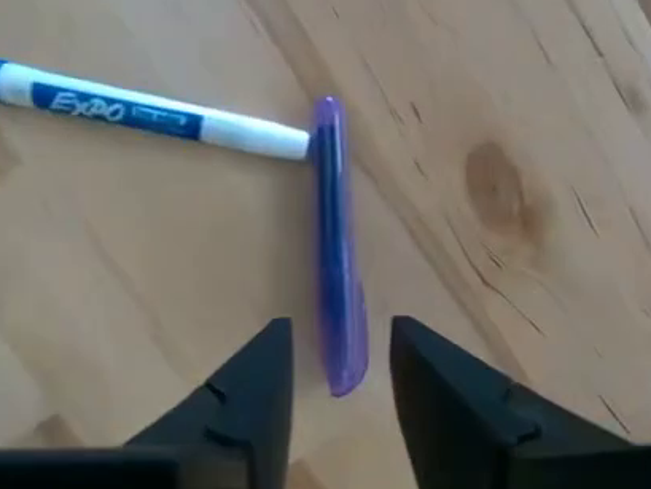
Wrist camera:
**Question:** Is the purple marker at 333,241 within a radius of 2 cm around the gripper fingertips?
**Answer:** No.

